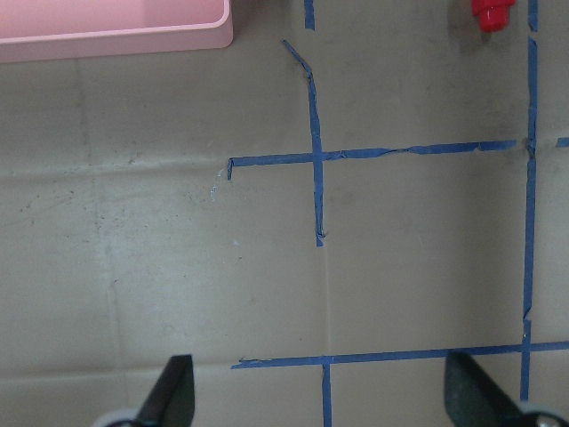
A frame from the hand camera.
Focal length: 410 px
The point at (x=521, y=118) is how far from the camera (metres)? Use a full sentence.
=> The point at (x=521, y=118) lies at roughly 0.453 m from the camera.
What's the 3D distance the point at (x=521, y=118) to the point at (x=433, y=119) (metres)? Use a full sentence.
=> In the real scene, the point at (x=521, y=118) and the point at (x=433, y=119) are separated by 0.097 m, point to point.
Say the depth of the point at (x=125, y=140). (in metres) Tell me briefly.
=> The point at (x=125, y=140) is at a depth of 0.457 m.
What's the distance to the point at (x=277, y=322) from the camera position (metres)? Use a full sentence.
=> From the viewpoint of this photo, the point at (x=277, y=322) is 0.486 m away.
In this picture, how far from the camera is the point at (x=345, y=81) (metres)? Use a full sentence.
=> The distance from the camera to the point at (x=345, y=81) is 0.448 m.
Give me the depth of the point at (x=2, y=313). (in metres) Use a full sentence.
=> The camera sees the point at (x=2, y=313) at a depth of 0.486 m.
